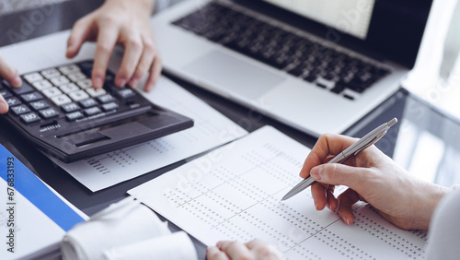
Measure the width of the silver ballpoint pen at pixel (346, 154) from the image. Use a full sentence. Measured across, the silver ballpoint pen at pixel (346, 154) comes to 0.8 cm.
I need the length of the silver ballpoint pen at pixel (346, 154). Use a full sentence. Along its longest axis, the silver ballpoint pen at pixel (346, 154) measures 13.3 cm.
